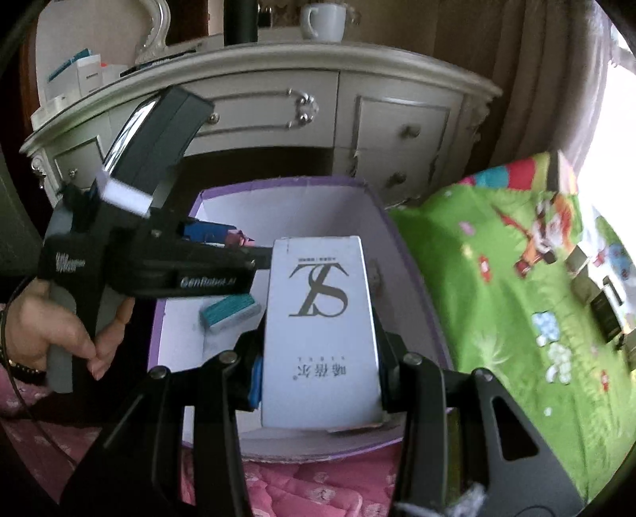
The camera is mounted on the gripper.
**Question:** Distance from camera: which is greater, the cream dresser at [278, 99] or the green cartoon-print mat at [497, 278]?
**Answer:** cream dresser

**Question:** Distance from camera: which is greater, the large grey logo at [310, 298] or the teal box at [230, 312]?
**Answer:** teal box

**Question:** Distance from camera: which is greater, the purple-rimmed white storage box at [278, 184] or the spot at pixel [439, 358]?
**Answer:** purple-rimmed white storage box at [278, 184]

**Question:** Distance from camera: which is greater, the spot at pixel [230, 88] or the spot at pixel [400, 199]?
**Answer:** spot at pixel [400, 199]

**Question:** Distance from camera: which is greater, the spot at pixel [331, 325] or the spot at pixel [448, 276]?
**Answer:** spot at pixel [448, 276]

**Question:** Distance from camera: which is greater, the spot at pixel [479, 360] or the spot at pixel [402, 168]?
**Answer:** spot at pixel [402, 168]

